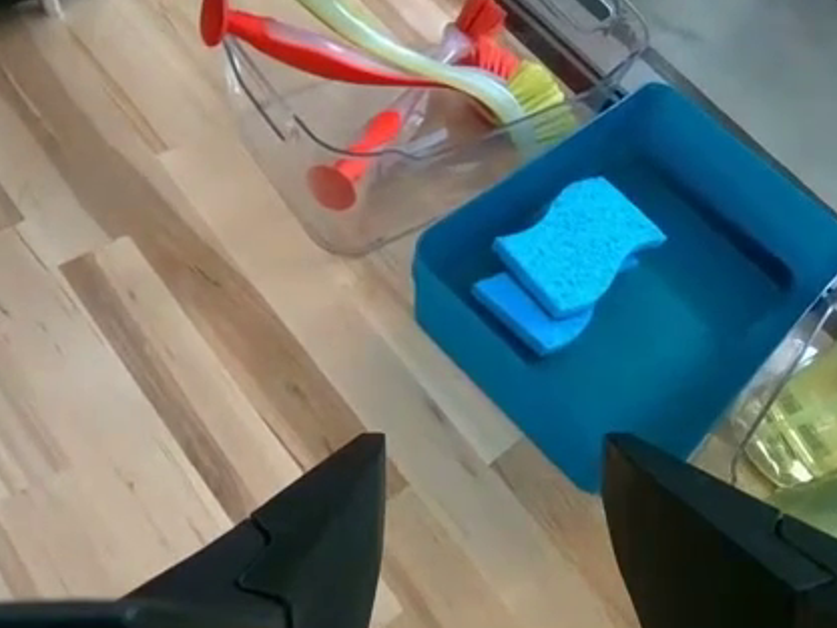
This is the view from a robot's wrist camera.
What's the horizontal offset of the blue bin located at (699,311) from the tool tip in this view? Roughly is fine. right: 17 cm
